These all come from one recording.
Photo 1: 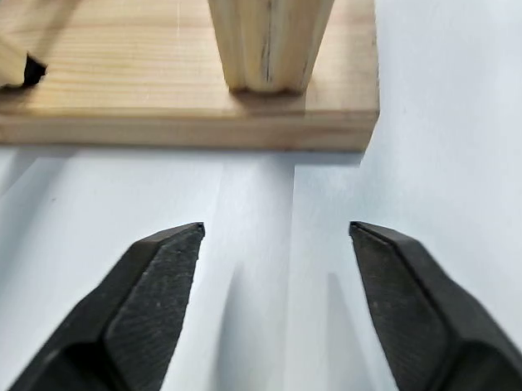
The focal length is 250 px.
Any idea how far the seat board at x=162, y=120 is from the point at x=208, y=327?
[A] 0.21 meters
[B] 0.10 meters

B

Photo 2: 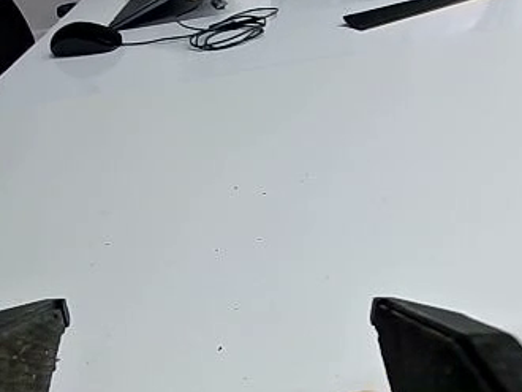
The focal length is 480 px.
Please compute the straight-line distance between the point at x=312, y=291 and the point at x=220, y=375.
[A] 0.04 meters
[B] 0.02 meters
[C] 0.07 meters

C

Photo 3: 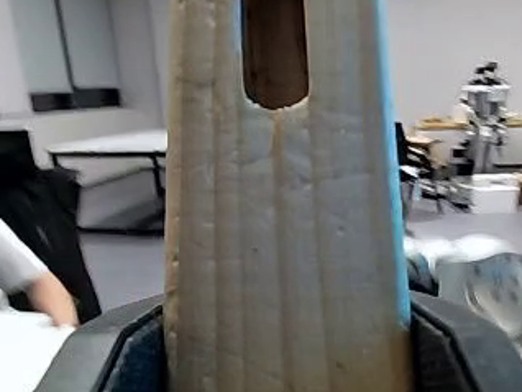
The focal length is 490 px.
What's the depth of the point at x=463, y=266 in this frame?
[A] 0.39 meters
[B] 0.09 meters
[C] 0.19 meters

A

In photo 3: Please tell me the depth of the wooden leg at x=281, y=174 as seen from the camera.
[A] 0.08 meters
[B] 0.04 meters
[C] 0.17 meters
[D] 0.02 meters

A

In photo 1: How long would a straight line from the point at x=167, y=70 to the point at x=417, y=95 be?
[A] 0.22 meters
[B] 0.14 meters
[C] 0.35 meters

B

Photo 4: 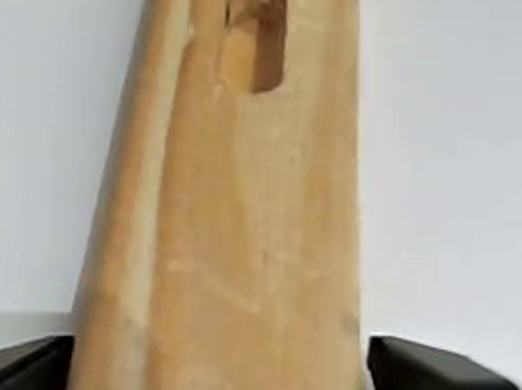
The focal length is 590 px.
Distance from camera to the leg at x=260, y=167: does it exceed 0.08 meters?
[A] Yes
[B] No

A

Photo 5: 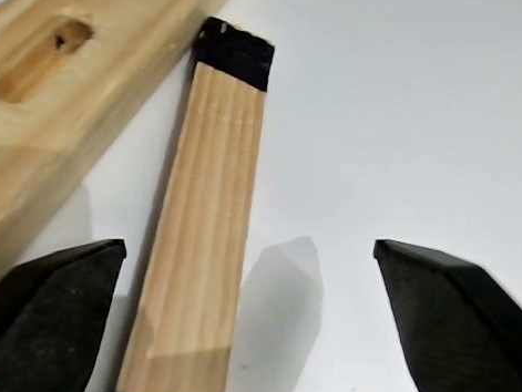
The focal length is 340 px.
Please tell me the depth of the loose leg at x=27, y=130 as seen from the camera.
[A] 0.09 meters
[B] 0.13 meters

A

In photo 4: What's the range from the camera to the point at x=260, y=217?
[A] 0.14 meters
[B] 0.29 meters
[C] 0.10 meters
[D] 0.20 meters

C

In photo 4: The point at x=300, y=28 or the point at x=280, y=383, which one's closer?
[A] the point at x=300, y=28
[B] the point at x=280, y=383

B

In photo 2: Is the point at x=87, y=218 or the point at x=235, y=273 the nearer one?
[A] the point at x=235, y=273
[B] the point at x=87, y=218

A

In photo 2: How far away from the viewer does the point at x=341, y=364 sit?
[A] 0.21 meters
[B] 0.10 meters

A

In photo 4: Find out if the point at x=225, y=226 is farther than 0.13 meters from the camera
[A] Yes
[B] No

B

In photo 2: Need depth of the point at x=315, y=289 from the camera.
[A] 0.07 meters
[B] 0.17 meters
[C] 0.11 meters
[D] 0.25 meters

D

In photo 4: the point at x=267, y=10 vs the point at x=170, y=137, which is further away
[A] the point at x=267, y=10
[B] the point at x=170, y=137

A

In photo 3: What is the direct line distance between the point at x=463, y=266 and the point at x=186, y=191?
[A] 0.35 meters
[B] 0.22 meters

A

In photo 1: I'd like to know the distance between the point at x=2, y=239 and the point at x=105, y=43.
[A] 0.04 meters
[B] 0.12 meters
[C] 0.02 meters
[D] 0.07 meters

B

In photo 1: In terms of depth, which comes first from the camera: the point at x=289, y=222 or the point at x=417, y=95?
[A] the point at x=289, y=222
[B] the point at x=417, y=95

A

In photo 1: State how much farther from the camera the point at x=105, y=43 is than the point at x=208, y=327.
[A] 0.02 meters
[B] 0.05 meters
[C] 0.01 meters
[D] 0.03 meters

B

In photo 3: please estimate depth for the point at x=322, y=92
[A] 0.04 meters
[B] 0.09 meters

B

